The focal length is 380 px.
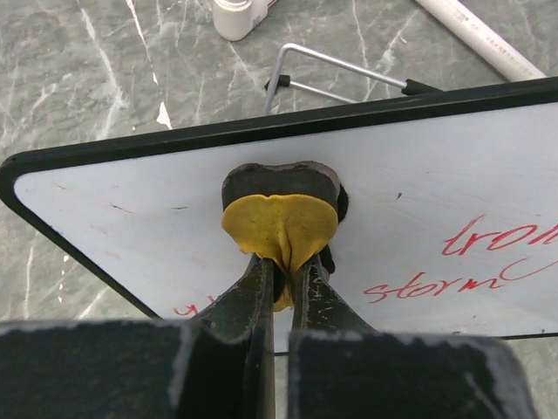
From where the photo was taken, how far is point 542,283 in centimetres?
18.4

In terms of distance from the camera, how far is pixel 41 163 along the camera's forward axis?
0.422 feet

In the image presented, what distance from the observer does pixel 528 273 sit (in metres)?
0.177

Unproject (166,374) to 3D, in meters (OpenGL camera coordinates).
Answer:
(-0.009, -0.014, -0.032)

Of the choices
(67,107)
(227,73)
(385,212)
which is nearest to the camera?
(385,212)

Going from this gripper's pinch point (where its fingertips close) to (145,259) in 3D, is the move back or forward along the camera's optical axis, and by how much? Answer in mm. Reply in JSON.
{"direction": "forward", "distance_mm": 21}

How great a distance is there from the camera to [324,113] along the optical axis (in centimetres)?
11.4

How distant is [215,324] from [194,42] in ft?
1.107

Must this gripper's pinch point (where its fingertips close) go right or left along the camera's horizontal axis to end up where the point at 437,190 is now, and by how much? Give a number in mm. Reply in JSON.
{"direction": "right", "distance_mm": 52}

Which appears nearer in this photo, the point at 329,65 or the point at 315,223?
the point at 315,223

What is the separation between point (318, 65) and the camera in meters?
0.370

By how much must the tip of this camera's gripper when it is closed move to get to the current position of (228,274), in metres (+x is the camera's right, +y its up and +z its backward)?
(-0.030, -0.013, -0.033)

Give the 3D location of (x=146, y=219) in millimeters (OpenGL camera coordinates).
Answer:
(-51, -4, -149)

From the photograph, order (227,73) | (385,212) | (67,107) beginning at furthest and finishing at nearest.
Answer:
(227,73) > (67,107) > (385,212)

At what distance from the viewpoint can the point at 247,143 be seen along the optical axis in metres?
0.120

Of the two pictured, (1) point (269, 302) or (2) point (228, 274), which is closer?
(1) point (269, 302)

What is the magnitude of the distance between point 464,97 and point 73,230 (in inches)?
5.87

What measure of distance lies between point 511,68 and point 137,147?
412 millimetres

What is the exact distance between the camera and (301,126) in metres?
0.114

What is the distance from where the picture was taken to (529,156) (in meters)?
0.119

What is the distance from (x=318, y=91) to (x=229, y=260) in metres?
0.238

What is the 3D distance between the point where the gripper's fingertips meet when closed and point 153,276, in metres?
0.075

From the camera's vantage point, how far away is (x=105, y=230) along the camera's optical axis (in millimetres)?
154

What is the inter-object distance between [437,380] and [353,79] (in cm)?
37.6

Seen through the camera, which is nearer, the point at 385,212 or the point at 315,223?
the point at 315,223

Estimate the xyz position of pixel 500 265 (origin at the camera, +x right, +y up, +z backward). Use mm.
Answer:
(107, -27, -173)
